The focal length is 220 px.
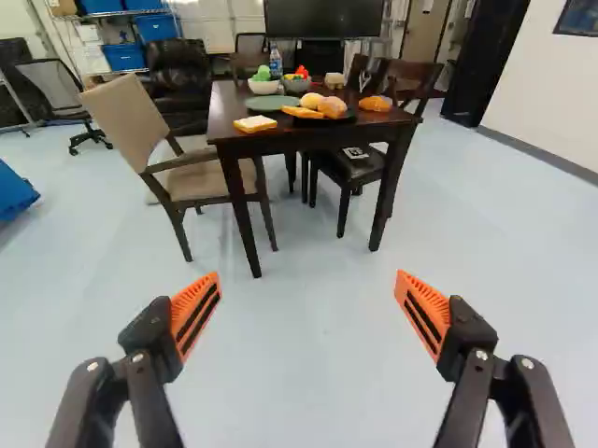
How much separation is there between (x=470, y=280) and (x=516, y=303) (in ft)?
0.686

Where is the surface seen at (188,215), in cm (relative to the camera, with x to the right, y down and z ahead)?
(-83.6, -11.4, 155.6)

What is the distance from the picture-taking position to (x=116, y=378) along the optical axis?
102mm

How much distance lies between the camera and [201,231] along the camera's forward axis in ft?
4.695

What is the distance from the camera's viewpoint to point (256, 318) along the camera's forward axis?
1.001 meters

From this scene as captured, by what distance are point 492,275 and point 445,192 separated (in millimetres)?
824

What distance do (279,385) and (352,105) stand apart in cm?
118.8

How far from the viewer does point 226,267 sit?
1.217 meters

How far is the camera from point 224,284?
3.725ft

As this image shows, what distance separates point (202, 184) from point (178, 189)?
10.4 cm

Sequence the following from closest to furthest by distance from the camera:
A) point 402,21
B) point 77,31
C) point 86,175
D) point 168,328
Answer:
point 168,328
point 86,175
point 77,31
point 402,21

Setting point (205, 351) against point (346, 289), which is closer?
point (205, 351)

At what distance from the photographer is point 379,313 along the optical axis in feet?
3.379

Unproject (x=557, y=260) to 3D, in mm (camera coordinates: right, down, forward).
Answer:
(1428, 171, 1241)

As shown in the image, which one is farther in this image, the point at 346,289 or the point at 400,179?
the point at 400,179

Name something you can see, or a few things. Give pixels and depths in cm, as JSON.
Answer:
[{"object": "dark plate", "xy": [350, 117], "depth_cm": 82.9}, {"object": "croissant", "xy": [376, 103], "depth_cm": 90.8}, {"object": "dining table", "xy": [222, 110], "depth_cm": 92.6}, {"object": "empty green plate", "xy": [273, 103], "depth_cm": 97.6}, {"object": "tan armchair", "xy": [194, 184], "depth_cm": 105.9}]

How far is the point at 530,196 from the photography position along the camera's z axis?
1.745 meters

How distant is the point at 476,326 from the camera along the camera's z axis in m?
0.115
